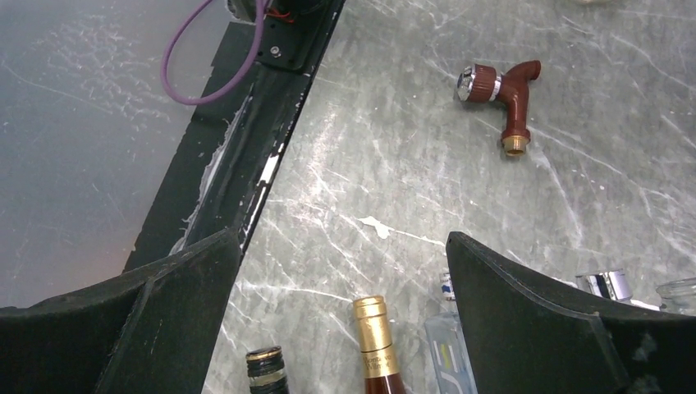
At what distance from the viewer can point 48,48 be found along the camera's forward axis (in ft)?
1.532

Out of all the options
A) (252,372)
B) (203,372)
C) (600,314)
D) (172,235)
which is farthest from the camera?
(172,235)

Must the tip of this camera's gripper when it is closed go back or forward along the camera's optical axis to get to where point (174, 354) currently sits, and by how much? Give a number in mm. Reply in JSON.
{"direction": "back", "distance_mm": 52}

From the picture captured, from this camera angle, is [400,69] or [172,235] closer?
[172,235]

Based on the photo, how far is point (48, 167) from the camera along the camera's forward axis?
0.419 metres

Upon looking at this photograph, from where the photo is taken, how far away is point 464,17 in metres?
0.414

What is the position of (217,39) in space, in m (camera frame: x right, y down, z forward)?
(-0.170, -0.193, 0.439)

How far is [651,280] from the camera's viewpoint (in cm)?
32.2

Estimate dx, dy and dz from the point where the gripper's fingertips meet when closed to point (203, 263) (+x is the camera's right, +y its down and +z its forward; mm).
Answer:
(-44, 4, -34)

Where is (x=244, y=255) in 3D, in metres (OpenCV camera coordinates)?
(-0.114, 0.063, 0.369)

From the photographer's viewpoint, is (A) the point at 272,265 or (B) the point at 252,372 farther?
(A) the point at 272,265

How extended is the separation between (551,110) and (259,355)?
36.7 cm

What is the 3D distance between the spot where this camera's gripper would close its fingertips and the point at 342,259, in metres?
0.213

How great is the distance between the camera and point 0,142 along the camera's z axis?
0.436 metres

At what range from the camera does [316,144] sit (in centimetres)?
39.3

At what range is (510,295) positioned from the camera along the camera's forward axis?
87 millimetres

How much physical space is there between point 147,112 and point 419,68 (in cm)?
32.6

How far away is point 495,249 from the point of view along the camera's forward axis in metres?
0.343

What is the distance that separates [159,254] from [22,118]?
10.73 inches

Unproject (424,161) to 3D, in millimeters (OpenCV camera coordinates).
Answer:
(74, -36, 374)

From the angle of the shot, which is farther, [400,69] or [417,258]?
[400,69]

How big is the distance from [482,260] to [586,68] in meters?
0.381

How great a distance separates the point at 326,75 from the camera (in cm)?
41.4

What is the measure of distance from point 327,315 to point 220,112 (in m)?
0.256

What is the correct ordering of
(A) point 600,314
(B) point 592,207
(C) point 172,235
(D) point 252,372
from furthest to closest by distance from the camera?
(C) point 172,235, (B) point 592,207, (D) point 252,372, (A) point 600,314

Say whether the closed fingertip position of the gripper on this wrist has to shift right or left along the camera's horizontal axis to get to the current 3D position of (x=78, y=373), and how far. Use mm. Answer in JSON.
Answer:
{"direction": "left", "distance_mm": 45}

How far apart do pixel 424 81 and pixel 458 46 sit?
5.9 cm
